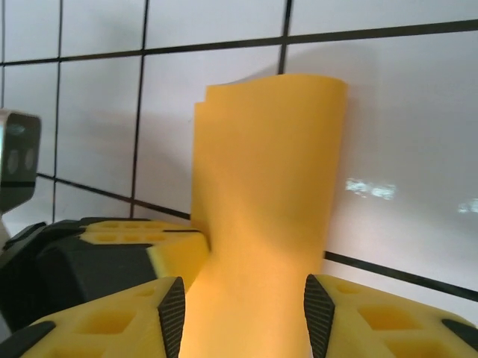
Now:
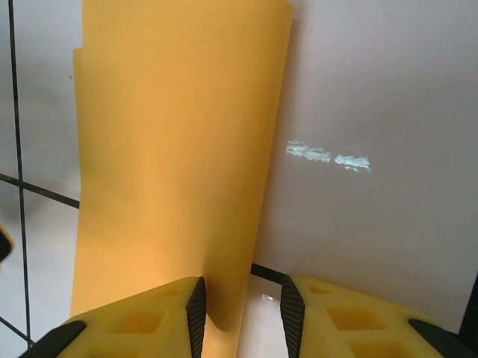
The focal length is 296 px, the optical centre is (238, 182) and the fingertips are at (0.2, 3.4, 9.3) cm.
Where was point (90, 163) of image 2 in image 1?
[200, 179]
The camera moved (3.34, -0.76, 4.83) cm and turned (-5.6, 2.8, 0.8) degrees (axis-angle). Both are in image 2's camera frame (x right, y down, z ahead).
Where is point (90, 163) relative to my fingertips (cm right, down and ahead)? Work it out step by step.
In image 1: (200, 179)
Lens distortion: small
Corrected for the turn = (200, 179) rotated by (5.6, -2.8, -0.8) degrees = (185, 150)
Shift in x = 185 - 90 = 95 px
Pixels from centre = 185 - 238 = -53 px
Depth = (focal length * move right - pixels from centre * move ahead) / shift = (296 * 3.34 - (-53) * 4.83) / 95 = (988.64 - (-255.99)) / 95 = 1244.63 / 95 = 13.1 cm
Right of the camera = (x - centre x) * depth / focal length = (90 - 238) * 13.1 / 296 = -6.5 cm
Down from the camera = (y - centre y) * depth / focal length = (163 - 182) * 13.1 / 296 = -0.8 cm
From the fingertips = (right, down, depth) - fingertips = (-6.5, -0.8, 13.1) - (0.2, 3.4, 9.3) = (-6.7, -4.2, 3.8) cm
Would closing now pinch that exact spot? no
